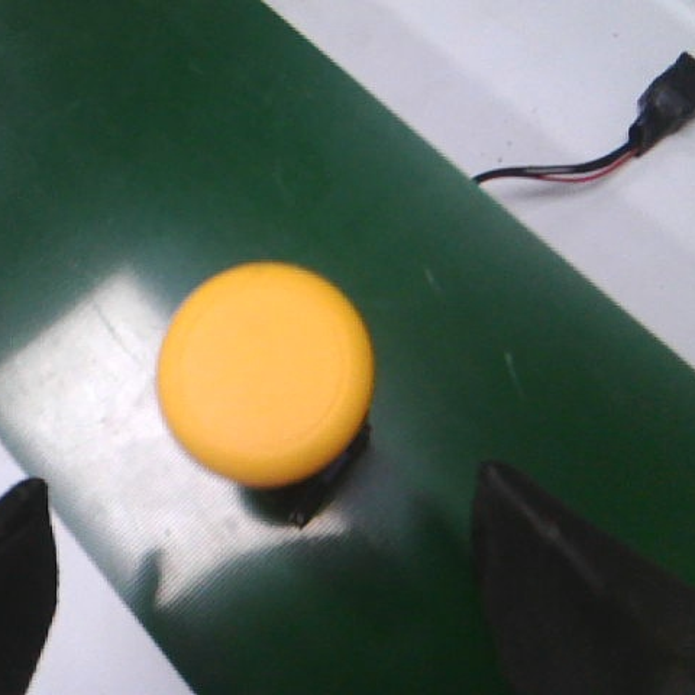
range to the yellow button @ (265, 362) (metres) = 0.121
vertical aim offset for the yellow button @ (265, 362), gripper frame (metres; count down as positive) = -0.023
